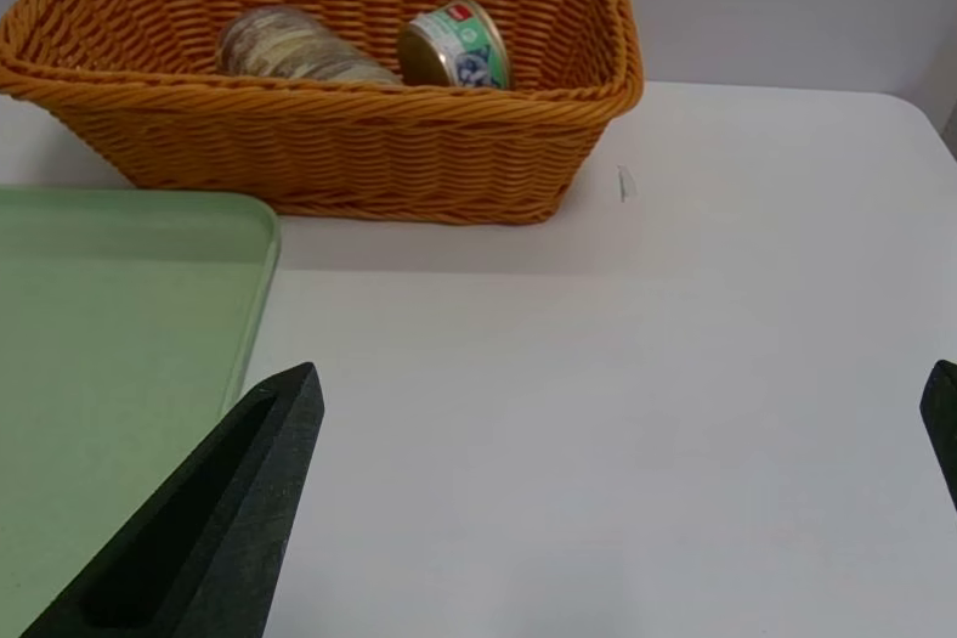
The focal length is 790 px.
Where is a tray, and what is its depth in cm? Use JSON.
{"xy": [13, 327], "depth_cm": 35.2}
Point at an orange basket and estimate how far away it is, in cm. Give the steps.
Pixel: (364, 151)
Edges: (30, 101), (636, 101)
Size in pixels = 636 − 30 = 606 px
Real size ≈ 26.0 cm
Distance from the camera = focal length × real size / size in pixels = 790 × 26.0 / 606 = 33.9 cm
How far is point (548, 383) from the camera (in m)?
0.36
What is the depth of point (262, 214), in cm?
40.3
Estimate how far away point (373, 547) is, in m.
0.30
